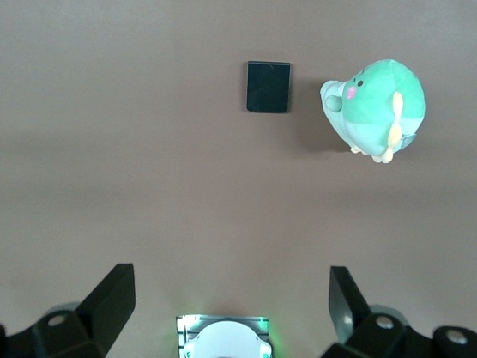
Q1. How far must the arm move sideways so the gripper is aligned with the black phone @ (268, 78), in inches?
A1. 1.4in right

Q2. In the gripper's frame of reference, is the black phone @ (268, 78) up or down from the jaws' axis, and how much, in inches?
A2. 5.5in up

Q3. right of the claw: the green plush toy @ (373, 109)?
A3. Yes

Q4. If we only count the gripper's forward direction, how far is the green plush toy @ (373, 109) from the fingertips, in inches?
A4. 10.1in

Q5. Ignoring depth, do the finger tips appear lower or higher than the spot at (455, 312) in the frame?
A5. Higher

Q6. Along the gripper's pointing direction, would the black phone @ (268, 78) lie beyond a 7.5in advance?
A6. Yes

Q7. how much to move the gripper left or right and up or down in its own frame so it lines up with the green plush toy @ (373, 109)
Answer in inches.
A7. 6.2in right, 3.3in up

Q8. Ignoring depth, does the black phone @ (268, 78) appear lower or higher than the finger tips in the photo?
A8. Higher

